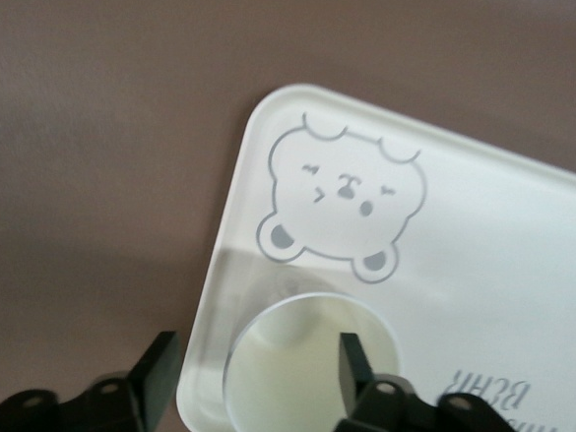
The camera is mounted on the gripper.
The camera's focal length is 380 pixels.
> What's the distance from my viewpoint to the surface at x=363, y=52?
9.0in
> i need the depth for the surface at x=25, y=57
7.9in
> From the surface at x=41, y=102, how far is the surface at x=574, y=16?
13.0in
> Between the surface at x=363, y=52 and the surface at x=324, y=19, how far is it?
1.2in
